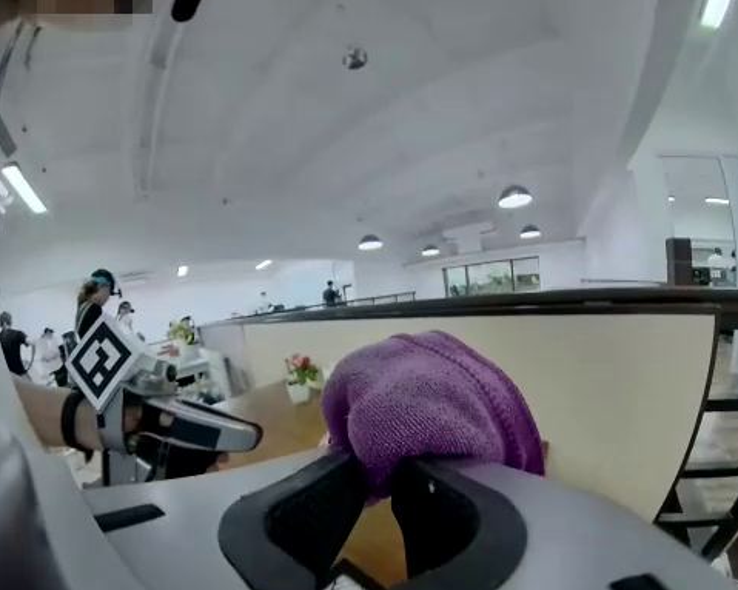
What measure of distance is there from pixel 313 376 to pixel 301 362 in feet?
0.21

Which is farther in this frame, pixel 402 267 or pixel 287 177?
pixel 402 267

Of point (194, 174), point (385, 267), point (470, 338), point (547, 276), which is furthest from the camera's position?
point (385, 267)

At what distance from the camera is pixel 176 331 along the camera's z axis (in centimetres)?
159.3

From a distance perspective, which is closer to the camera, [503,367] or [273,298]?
[503,367]

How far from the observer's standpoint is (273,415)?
62.5 centimetres

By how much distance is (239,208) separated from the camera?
412.6 cm

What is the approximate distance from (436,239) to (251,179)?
4.64 m

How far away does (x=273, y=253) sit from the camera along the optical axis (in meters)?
5.28

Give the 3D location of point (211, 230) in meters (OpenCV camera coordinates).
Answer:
(-3.188, -1.393, 4.248)

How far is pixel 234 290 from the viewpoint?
5.21m

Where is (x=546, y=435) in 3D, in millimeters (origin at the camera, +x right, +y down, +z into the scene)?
(348, 264, 329)

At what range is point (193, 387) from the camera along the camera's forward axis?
4.221 feet

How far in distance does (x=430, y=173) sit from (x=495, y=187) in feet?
4.89

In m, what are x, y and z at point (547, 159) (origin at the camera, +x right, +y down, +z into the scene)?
(3.188, -2.602, 3.339)

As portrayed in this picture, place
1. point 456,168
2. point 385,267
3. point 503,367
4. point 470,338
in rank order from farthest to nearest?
point 385,267 → point 456,168 → point 470,338 → point 503,367

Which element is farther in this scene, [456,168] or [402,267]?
[402,267]

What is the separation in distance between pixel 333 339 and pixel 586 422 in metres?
0.69

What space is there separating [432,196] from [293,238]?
3245 mm

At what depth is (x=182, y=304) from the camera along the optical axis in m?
4.33

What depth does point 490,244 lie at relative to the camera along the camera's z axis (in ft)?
17.64

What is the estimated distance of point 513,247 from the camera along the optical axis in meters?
5.01

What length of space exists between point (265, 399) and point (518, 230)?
6054 millimetres
